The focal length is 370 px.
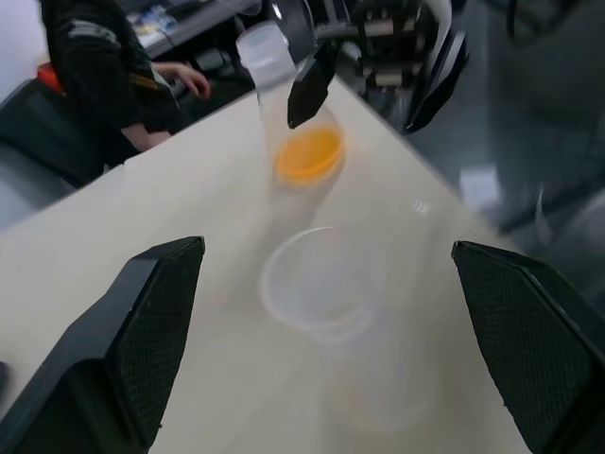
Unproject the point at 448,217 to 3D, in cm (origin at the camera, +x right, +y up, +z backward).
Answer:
(14.2, 1.1, -36.4)

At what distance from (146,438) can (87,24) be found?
3.700 ft

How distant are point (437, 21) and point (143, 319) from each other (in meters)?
0.256

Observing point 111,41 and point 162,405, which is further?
point 111,41

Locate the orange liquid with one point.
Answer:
[309,156]

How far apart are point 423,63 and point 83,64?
3.141ft

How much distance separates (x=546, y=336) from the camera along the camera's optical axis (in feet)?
0.213

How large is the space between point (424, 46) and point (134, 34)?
40.84 inches

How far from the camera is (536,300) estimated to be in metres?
0.068

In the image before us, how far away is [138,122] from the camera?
995 millimetres

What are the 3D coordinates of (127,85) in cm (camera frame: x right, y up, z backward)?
(-45.7, 37.4, -96.5)

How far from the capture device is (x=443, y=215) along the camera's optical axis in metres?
0.368

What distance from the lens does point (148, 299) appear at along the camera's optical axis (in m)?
0.066

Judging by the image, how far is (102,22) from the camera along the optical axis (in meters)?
0.934

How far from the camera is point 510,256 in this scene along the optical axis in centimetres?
8.1

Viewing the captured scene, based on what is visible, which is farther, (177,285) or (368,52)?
(368,52)

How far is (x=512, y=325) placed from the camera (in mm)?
75
